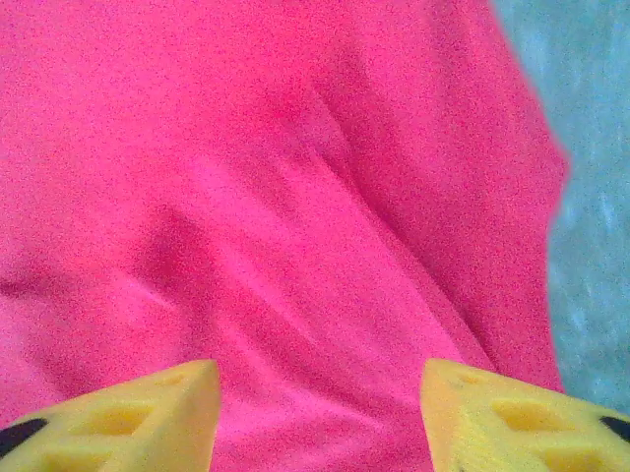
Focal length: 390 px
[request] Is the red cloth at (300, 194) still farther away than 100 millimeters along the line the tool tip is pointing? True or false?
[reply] false
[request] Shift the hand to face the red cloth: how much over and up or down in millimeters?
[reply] 8 millimeters left / 19 millimeters up
